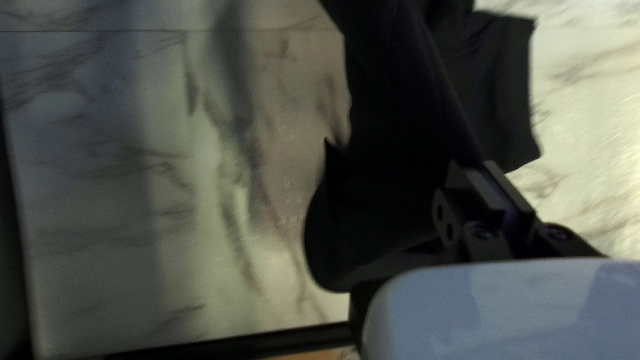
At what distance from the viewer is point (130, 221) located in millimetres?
351

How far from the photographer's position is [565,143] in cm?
41.8

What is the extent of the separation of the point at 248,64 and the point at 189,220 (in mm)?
164

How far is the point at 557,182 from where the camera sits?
425 mm

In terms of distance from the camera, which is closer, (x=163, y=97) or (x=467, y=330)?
(x=467, y=330)

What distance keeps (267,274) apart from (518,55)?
0.357m

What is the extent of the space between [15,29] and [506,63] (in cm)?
46.8

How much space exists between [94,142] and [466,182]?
33.6 centimetres

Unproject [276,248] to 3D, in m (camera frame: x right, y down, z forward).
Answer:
(-0.048, 0.063, 0.380)

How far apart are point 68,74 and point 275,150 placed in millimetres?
196

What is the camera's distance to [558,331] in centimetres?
6.4

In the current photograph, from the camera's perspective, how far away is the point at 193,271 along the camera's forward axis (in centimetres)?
36.8

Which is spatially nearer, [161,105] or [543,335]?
[543,335]

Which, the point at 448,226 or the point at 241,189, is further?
the point at 241,189

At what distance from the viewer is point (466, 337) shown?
0.064 metres

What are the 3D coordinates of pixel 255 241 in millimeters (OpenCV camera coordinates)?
(-69, 55, 375)

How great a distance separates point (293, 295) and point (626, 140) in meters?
0.435

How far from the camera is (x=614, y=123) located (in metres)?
0.424

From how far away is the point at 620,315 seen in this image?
0.066 m

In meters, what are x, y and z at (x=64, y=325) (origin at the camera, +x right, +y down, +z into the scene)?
(-0.251, 0.134, 0.352)

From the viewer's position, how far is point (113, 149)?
0.339 m

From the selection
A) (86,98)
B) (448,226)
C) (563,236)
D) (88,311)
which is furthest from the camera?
(88,311)

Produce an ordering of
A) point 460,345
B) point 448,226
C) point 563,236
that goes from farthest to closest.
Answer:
1. point 448,226
2. point 563,236
3. point 460,345
